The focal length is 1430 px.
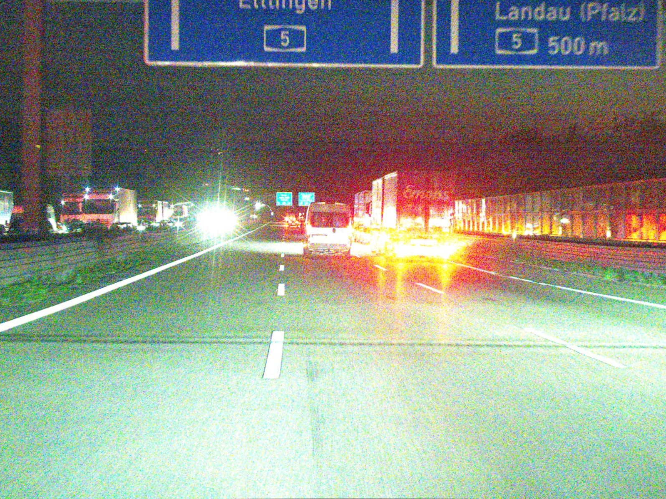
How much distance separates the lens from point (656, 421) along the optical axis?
10.8 meters

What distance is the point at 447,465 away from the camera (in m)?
8.84

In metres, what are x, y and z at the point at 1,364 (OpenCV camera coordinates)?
(-3.42, 1.18, 14.76)

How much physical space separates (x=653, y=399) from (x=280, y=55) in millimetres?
24690

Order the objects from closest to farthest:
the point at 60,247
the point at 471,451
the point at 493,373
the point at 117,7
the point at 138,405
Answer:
the point at 471,451 < the point at 138,405 < the point at 493,373 < the point at 60,247 < the point at 117,7

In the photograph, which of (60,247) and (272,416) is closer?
(272,416)

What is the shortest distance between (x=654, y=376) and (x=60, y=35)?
81.5 feet

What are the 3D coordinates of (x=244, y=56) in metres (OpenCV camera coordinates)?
(-2.23, -4.82, 35.83)

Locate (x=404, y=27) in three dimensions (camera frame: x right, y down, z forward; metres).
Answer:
(1.80, -5.55, 35.84)

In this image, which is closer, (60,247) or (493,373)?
(493,373)

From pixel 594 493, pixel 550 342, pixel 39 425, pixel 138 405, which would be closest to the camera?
pixel 594 493

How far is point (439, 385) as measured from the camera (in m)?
13.1

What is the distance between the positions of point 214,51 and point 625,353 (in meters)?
21.1

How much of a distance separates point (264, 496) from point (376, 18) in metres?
28.9

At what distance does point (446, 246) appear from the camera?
61708 millimetres

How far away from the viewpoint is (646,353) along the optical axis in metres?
16.7

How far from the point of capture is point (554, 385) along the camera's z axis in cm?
1315

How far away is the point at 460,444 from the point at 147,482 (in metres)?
2.41

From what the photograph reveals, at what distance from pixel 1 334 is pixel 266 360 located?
15.4 ft

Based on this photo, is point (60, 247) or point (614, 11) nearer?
point (60, 247)

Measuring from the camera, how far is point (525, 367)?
1479 centimetres

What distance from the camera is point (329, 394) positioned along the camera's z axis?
40.5 ft

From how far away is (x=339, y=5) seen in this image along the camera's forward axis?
117 feet
